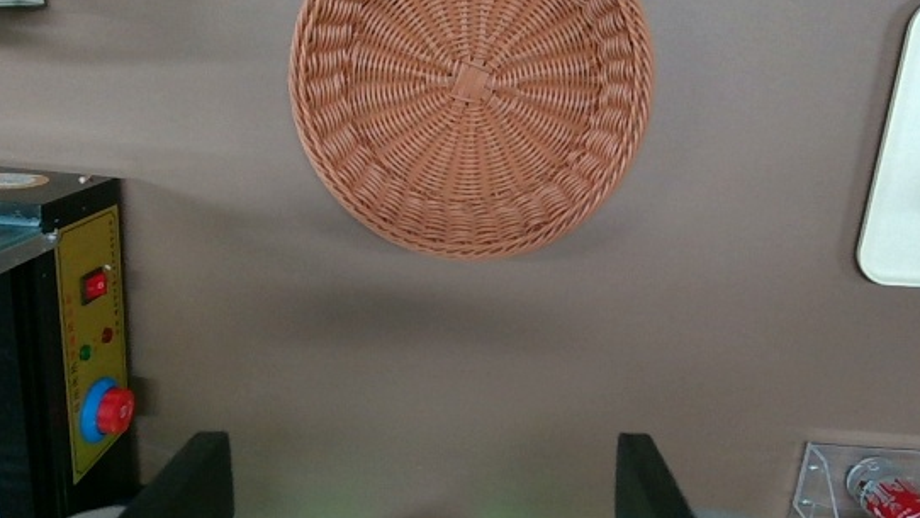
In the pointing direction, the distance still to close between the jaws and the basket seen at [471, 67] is 432 mm.
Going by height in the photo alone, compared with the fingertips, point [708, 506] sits lower.
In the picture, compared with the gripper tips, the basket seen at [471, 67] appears higher.
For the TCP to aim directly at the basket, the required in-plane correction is 8 mm to the right and 126 mm up.
